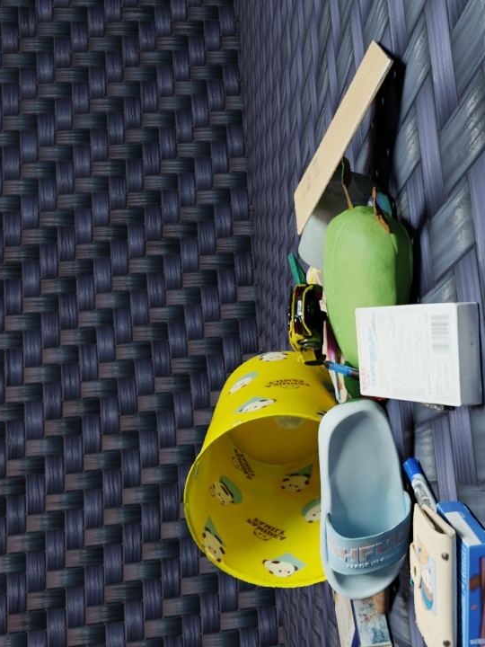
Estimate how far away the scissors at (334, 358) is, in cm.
91.3
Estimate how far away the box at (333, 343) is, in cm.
102.8
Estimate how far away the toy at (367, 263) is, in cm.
87.4
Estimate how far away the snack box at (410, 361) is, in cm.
73.0
